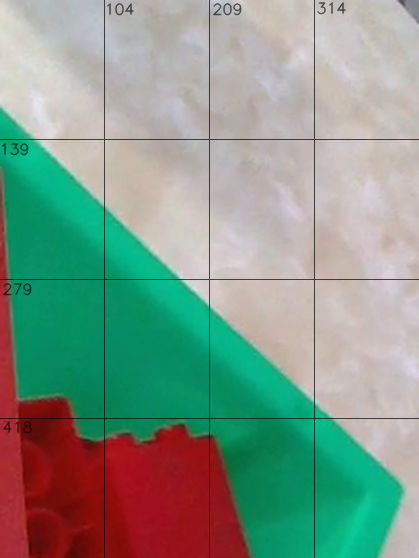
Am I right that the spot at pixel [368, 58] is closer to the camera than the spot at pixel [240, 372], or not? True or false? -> false
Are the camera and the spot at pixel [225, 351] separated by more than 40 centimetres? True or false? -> false
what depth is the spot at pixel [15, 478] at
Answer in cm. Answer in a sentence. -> The spot at pixel [15, 478] appears at a camera distance of 8.4 centimetres.
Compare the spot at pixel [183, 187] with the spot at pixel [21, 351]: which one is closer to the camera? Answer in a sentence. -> In the depth comparison of the spot at pixel [183, 187] and the spot at pixel [21, 351], the closer one is the spot at pixel [21, 351].
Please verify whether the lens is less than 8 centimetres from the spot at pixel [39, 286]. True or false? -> false
